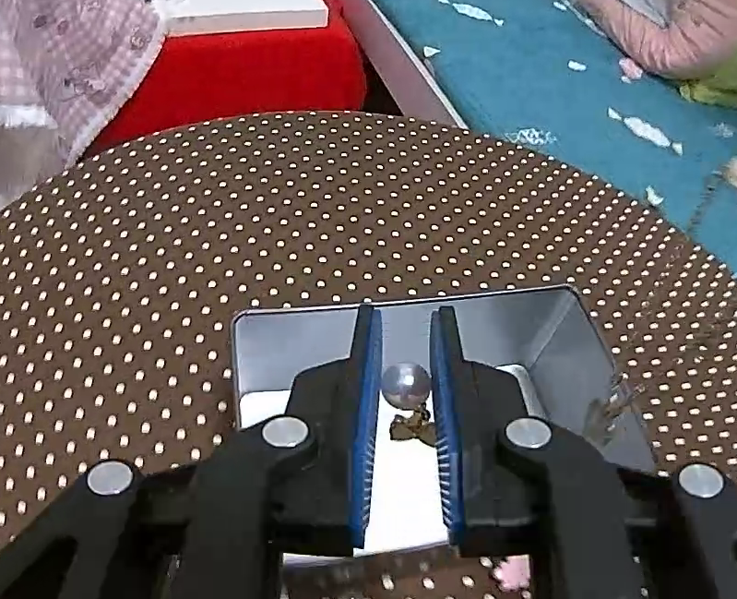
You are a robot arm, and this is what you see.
please estimate depth for the grey pearl located at (406, 382)
Give it in inches.

Roughly 5.1 inches

i need the depth for the open silver tin located at (552, 334)
Give it in inches.

Roughly 9.7 inches

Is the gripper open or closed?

The gripper is partly open, with a gap between its jaws.

From the camera's point of view, is the surface at (398, 281) more than 29 inches away?

No

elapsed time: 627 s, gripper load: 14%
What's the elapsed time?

627 s

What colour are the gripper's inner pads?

Blue

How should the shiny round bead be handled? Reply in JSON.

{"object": "shiny round bead", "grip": "gentle, centred between the jaws", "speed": "slow", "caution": "it is smooth and may slip or roll"}

